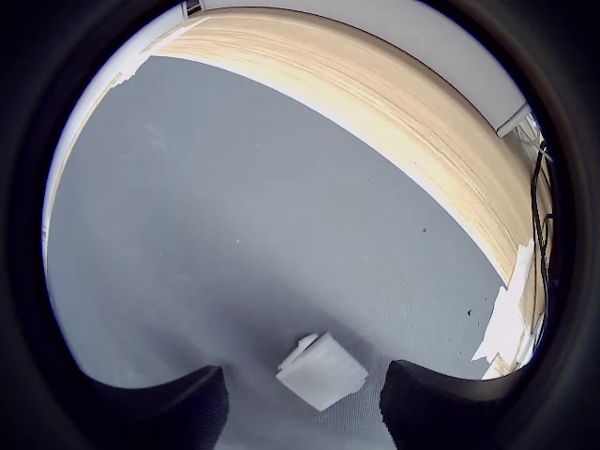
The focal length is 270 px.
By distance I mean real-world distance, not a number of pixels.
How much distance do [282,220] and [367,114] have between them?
6.1 centimetres

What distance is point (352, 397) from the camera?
0.085 meters

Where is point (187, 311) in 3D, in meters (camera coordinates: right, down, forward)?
(-0.045, 0.031, 0.090)

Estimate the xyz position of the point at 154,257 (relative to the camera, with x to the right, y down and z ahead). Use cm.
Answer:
(-6.2, 1.0, 9.4)

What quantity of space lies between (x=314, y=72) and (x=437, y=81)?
8.3 centimetres

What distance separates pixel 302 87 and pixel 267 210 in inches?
2.48

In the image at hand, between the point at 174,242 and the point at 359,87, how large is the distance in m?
0.110

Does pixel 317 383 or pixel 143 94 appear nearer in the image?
pixel 317 383

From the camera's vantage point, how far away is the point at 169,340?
88 mm

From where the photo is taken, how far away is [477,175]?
0.335ft

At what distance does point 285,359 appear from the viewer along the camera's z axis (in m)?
0.088

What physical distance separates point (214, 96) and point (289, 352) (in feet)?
0.395

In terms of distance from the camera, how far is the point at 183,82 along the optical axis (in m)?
0.110

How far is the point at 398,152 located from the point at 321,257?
5.6 centimetres

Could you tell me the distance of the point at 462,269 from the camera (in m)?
0.094

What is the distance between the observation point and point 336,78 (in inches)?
4.30

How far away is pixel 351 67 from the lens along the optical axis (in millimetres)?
111

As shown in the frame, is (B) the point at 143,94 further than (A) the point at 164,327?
Yes

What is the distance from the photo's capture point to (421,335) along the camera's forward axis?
89 mm

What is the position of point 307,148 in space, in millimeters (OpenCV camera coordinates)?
(2, -33, 102)
